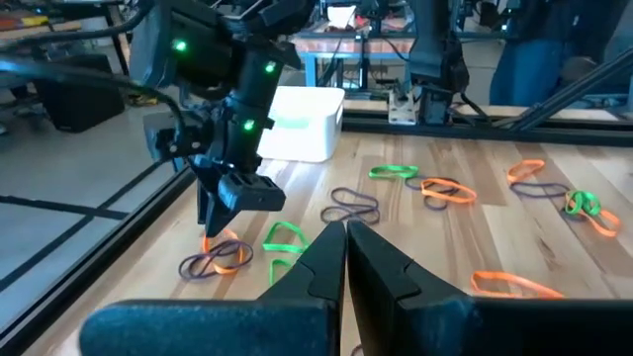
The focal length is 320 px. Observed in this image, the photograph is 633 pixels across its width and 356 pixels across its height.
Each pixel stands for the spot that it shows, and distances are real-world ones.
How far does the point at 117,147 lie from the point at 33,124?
1244mm

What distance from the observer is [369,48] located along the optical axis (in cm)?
157.1

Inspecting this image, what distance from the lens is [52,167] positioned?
233.7cm

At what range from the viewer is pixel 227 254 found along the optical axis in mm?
350

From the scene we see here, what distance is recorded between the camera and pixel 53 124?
116.86 inches

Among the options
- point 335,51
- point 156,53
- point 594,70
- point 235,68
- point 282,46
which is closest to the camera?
point 156,53

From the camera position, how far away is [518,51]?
1.56 m

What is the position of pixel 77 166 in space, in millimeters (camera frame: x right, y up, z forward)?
(-1780, 105, 2342)

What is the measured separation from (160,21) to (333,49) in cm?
148.7

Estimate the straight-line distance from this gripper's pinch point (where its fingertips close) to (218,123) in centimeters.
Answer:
22.9

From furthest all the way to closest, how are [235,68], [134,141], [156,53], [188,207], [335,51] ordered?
[134,141] → [335,51] → [188,207] → [235,68] → [156,53]

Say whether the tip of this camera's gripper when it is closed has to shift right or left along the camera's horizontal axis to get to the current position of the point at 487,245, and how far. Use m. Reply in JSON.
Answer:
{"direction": "right", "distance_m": 0.175}

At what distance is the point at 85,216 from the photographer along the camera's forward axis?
1832 millimetres

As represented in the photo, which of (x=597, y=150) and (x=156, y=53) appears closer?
(x=156, y=53)

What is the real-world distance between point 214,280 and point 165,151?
0.450ft

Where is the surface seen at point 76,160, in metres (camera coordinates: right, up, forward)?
(-1.846, 0.154, 2.420)

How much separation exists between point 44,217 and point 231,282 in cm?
213.6

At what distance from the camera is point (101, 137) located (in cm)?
276.8

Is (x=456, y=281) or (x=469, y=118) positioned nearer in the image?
(x=456, y=281)

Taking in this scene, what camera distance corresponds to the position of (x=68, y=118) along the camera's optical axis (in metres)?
2.84

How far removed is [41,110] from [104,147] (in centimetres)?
120.3

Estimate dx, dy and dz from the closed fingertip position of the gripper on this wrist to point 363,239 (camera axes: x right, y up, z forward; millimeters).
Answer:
(2, 3, -22)

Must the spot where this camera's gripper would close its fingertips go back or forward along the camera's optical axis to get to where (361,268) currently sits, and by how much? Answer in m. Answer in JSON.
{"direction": "back", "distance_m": 0.028}

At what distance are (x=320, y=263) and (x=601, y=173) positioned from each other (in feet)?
1.87

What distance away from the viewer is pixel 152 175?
2.20 m

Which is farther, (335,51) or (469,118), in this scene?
(335,51)

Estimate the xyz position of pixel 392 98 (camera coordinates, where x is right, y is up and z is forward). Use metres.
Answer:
(0.160, 0.180, 0.698)
